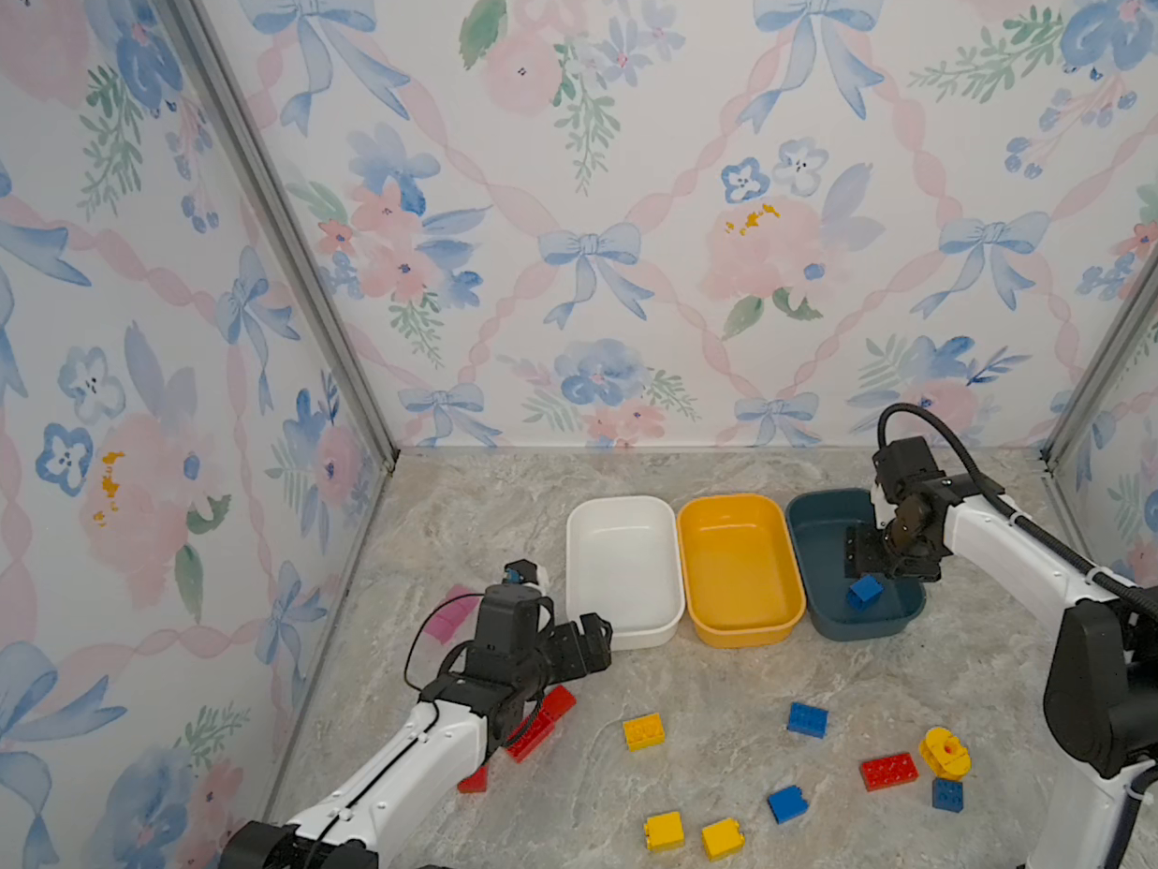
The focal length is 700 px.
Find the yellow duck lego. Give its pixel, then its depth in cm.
(941, 749), 87.2 cm
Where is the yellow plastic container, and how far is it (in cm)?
(740, 562), 107.0 cm
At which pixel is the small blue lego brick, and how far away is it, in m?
(948, 794), 0.846 m
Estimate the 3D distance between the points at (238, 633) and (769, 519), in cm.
72.5
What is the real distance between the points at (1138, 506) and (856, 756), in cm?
58.7
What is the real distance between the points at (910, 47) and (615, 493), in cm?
72.6
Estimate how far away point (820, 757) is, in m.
0.894
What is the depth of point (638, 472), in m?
1.207
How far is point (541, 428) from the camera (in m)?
1.227
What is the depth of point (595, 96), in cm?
83.7
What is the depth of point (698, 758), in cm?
89.1
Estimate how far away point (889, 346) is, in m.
1.108
